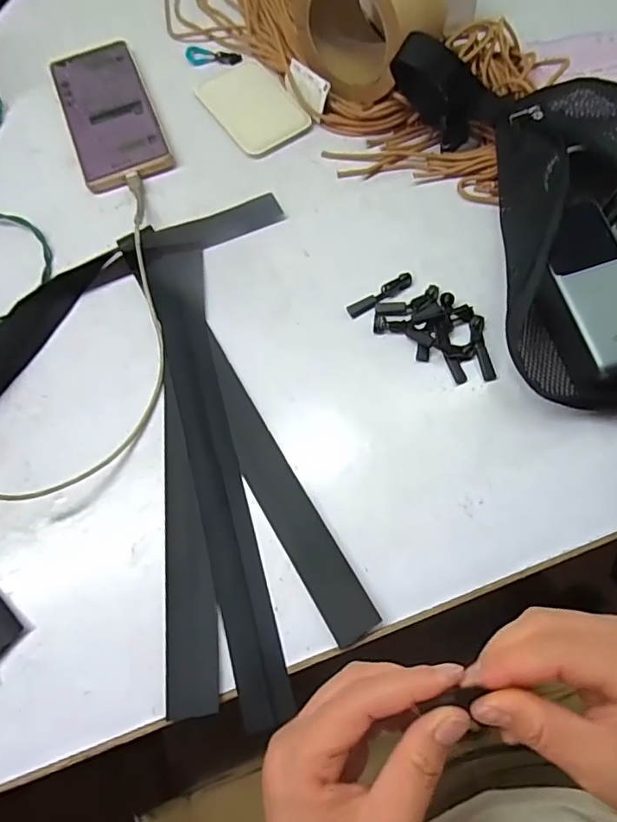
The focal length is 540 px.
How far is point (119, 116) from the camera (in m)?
0.476
